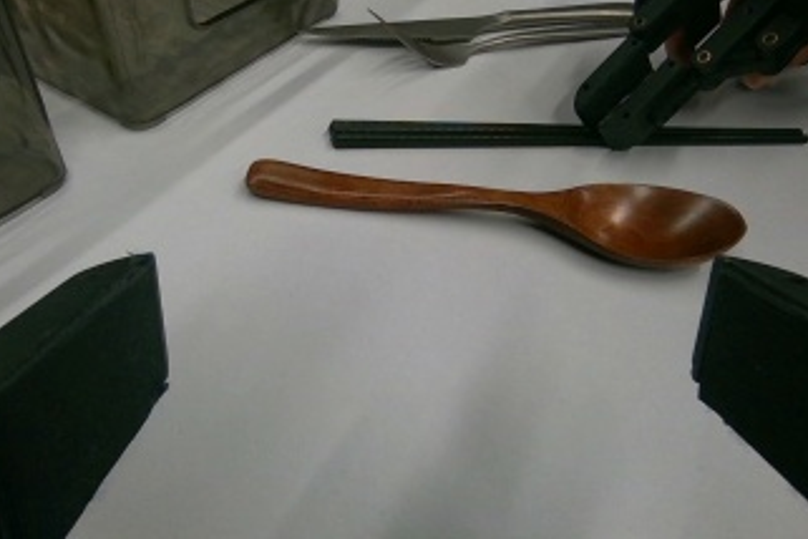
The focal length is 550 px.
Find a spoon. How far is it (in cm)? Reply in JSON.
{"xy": [653, 227], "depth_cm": 20.8}
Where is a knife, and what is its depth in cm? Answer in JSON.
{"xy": [590, 16], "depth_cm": 33.2}
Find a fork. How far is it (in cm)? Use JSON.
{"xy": [444, 54], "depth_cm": 29.0}
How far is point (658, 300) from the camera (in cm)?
19.7
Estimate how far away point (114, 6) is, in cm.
19.1
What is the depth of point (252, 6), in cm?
24.8
